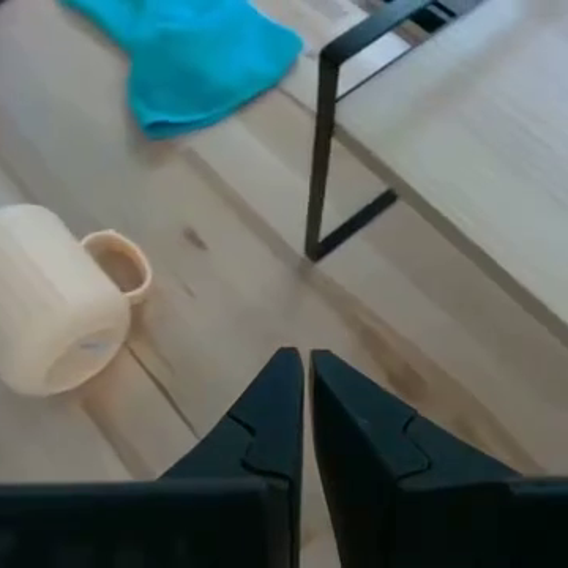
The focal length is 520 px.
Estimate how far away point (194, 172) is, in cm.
39.7
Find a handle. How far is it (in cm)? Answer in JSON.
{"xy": [106, 239], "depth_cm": 36.3}
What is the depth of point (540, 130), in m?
0.222
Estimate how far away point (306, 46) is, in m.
0.445
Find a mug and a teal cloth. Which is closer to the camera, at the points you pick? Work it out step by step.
Mug: pixel (37, 305), depth ≈ 27.0 cm
Teal cloth: pixel (212, 54), depth ≈ 41.2 cm
Depths: 27.0 < 41.2
Answer: mug
